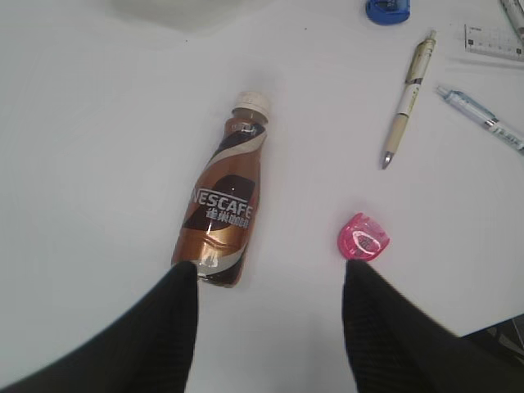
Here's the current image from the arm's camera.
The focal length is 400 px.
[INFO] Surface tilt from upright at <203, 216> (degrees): 72°
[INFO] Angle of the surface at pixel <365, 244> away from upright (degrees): 84°
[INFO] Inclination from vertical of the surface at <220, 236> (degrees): 79°
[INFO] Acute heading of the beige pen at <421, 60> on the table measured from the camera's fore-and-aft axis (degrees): 20°
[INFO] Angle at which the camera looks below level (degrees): 81°
